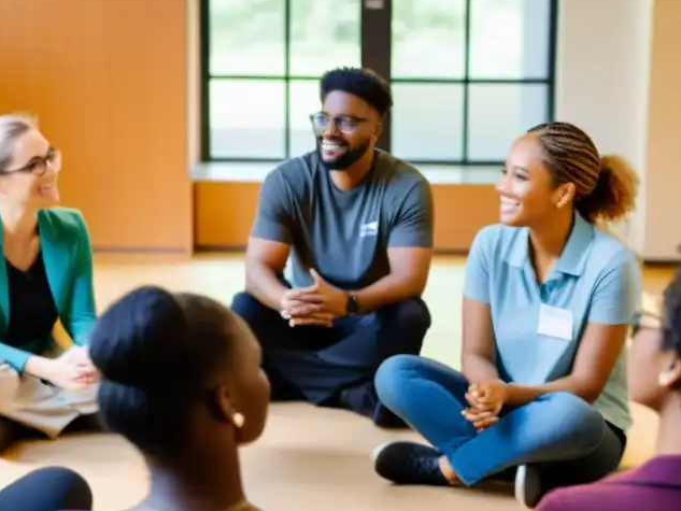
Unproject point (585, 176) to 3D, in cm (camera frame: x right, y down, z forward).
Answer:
(63, -20, 353)

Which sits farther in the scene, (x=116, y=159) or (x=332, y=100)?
(x=116, y=159)

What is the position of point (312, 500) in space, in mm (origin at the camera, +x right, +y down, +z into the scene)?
(-74, 650, 3607)

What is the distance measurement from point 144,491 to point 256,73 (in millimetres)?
4562

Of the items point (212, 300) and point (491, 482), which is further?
point (491, 482)

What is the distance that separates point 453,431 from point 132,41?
421 cm

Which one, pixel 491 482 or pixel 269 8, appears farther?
pixel 269 8

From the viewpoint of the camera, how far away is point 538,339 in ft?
11.9

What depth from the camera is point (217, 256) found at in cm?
751

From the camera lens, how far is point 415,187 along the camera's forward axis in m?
4.48

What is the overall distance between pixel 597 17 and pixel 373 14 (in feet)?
4.06

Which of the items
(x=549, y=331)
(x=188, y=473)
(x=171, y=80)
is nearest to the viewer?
(x=188, y=473)

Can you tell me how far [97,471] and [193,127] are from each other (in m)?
4.17

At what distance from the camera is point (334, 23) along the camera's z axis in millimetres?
7768

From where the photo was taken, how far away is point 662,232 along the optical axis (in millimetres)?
7137

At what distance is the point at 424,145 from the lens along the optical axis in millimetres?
7928

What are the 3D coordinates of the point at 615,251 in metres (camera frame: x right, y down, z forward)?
(0.70, -0.01, 3.50)

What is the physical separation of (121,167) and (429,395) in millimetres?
4111

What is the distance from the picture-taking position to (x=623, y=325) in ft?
11.4

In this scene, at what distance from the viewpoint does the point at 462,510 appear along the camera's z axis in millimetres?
3528

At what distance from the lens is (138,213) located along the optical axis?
7.43 meters

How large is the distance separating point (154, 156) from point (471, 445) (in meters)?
4.15

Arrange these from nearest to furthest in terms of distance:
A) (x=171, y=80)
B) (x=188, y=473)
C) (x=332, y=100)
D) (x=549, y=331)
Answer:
(x=188, y=473) → (x=549, y=331) → (x=332, y=100) → (x=171, y=80)
